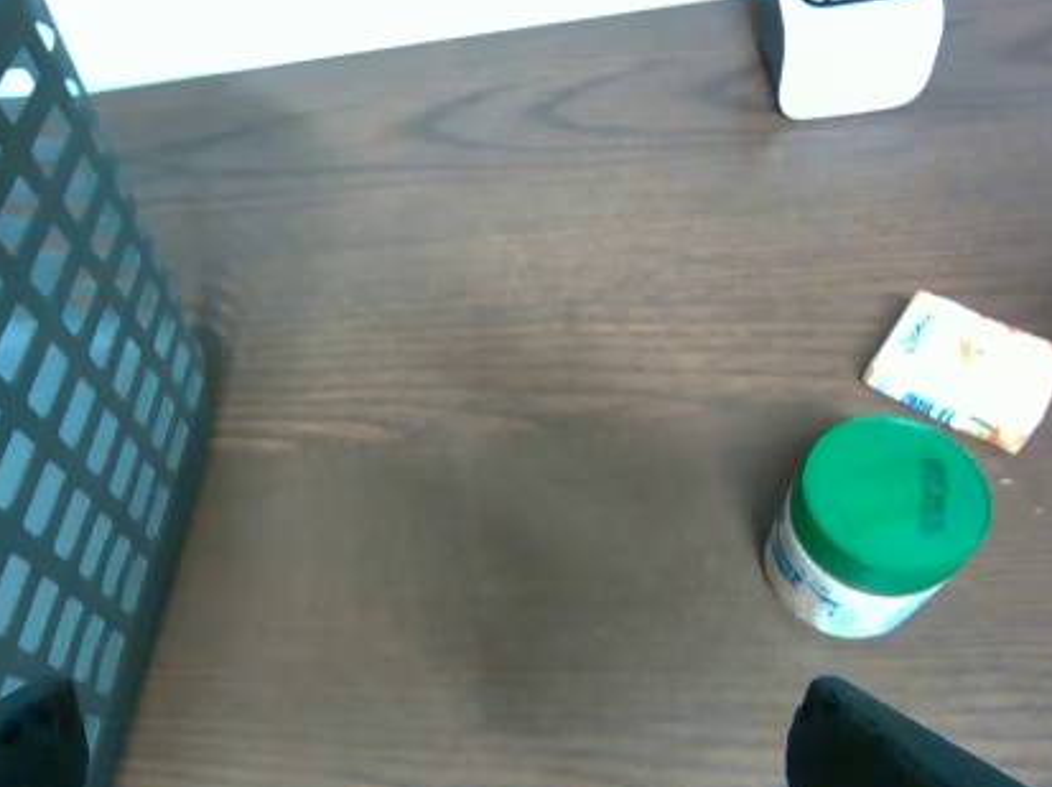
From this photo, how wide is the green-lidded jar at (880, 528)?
About 6.4 cm across.

